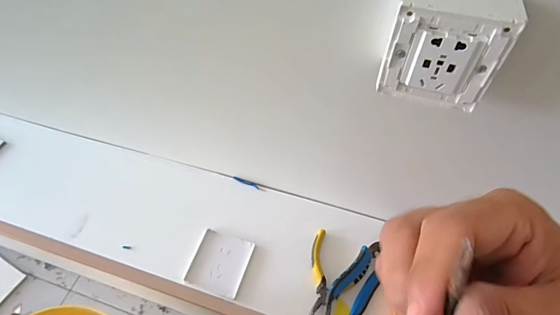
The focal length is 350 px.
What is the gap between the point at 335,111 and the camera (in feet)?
2.410

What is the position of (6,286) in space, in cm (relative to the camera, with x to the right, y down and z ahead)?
(-58.0, 27.3, 75.1)

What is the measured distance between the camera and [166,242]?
1.905 feet

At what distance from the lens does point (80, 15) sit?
0.752 m

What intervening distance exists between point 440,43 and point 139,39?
0.753 meters

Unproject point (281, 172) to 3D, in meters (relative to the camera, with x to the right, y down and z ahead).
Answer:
(0.002, 0.029, 0.655)

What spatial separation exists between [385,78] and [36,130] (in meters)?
0.709

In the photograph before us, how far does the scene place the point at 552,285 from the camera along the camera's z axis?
0.147 m

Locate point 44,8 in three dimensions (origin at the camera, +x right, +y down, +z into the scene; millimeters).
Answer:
(-477, -302, 710)

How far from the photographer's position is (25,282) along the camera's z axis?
75.5cm

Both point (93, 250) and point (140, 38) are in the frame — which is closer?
point (93, 250)

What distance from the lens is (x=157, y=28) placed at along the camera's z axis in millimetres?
842

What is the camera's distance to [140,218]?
61.0 centimetres

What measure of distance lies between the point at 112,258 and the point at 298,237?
0.983 feet

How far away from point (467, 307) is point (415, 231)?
3.9 centimetres

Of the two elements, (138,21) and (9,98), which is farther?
(138,21)

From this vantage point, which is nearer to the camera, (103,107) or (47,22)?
(47,22)

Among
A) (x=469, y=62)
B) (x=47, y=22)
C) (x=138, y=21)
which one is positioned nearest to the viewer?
(x=469, y=62)

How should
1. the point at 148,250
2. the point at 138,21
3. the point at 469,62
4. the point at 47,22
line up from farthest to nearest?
the point at 138,21 > the point at 47,22 > the point at 148,250 > the point at 469,62

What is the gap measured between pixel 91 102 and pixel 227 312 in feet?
1.960

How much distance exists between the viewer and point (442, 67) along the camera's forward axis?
0.277 meters

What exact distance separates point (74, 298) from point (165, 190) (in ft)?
1.094

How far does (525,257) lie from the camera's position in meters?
0.152
